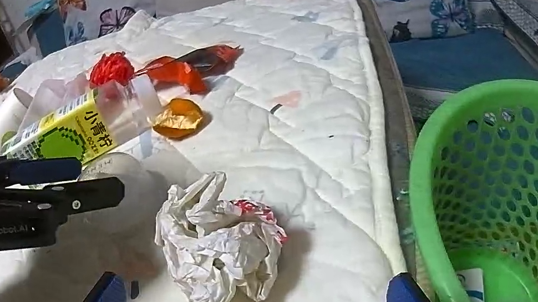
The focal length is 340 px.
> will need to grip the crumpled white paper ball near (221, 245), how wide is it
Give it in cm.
It's about 5.8cm across.
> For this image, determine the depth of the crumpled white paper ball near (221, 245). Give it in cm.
It's about 14.6cm away.
